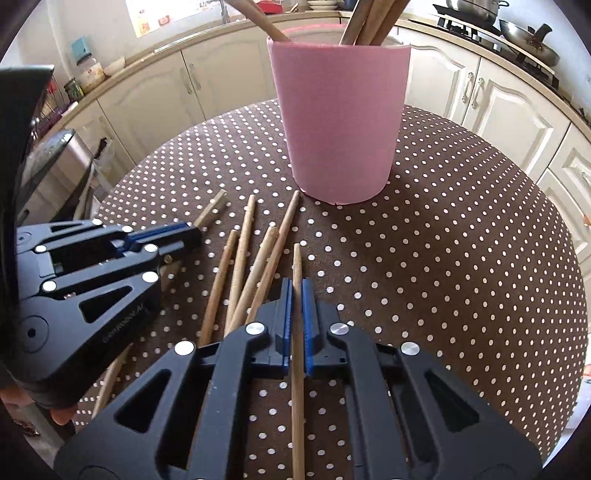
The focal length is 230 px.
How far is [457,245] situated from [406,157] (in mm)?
94

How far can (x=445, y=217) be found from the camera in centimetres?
14.7

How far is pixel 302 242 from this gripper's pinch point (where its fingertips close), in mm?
34

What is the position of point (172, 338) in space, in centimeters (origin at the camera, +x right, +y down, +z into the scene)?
(-8.0, 7.1, 11.8)

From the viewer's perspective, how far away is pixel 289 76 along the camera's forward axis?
0.322ft

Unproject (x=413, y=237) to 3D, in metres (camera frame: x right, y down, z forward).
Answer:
(0.079, 0.007, 0.141)

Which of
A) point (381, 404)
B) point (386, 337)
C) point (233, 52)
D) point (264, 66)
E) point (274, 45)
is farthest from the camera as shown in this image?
point (264, 66)

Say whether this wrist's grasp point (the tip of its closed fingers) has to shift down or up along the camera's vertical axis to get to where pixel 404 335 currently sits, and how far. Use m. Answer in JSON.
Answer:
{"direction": "down", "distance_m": 0.024}

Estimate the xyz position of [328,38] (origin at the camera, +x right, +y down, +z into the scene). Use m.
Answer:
(0.022, -0.131, 0.116)

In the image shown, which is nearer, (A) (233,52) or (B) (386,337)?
(B) (386,337)

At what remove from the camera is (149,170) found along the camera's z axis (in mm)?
218

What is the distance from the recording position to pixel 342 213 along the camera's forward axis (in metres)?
0.16

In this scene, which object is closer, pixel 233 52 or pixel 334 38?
pixel 334 38

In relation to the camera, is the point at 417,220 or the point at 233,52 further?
the point at 233,52

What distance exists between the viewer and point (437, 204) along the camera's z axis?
0.15 metres

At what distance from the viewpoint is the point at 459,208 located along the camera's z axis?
14.9 cm

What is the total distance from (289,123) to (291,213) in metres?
0.06

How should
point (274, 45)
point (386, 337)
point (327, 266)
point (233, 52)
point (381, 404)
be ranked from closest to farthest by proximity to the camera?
point (381, 404), point (274, 45), point (386, 337), point (327, 266), point (233, 52)

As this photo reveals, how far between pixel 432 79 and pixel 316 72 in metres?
1.03

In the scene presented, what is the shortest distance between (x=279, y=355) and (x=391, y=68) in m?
0.13

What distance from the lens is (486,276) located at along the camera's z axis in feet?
0.38

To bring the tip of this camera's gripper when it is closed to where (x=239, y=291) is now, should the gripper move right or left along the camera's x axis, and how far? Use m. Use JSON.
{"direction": "left", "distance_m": 0.036}

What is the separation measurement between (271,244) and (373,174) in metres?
0.08

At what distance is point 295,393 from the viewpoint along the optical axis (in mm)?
94

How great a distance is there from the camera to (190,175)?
200 millimetres

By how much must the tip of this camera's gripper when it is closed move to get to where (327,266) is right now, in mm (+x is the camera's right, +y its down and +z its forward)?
(18, -13, 9)

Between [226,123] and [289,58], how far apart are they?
18.7 cm
